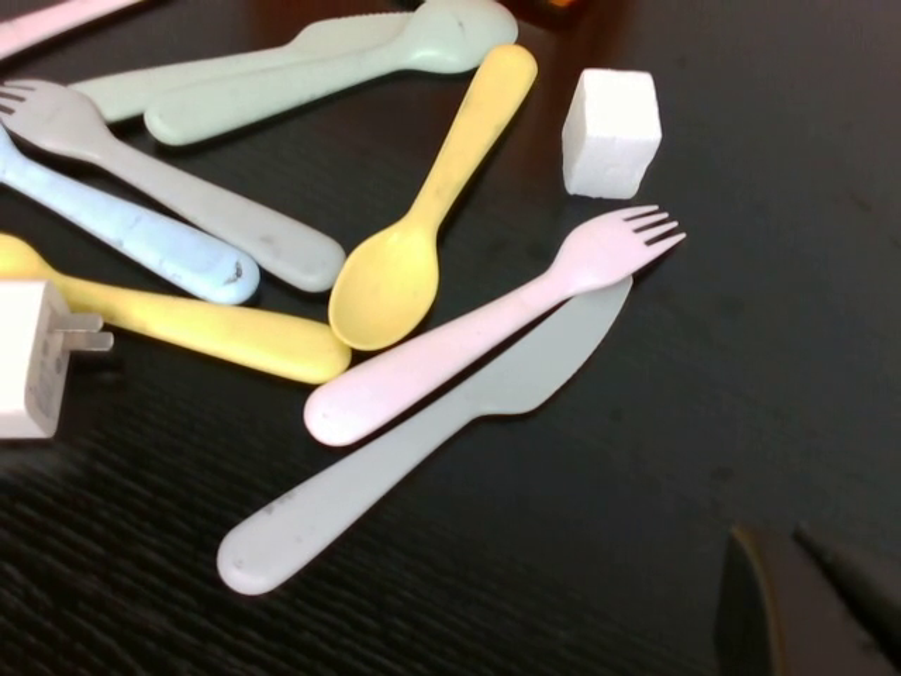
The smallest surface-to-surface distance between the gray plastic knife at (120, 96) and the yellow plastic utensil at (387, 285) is 3.8 centimeters.
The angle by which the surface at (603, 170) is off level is 87°.
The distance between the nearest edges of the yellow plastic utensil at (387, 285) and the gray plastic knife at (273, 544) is 2.3 centimeters.
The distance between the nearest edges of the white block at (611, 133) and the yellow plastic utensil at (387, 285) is 2.0 centimeters.
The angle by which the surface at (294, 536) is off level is 3°.
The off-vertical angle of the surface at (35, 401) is 3°.
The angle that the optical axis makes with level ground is 61°.
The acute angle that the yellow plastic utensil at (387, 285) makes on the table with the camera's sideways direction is 67°.
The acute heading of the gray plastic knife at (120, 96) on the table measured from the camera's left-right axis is 26°.
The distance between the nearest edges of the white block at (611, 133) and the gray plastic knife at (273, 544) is 3.8 centimeters.
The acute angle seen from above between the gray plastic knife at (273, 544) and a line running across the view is 39°.
